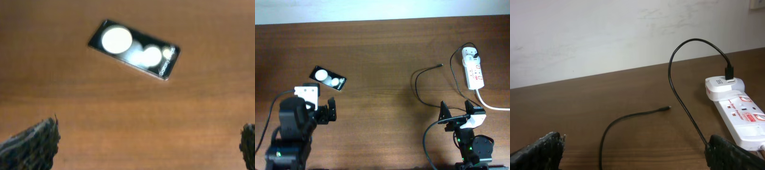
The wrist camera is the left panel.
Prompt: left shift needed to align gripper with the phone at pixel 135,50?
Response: yes

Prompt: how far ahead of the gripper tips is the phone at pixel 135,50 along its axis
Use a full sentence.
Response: To be level with the phone at pixel 135,50, the gripper must still advance 26.7 cm.

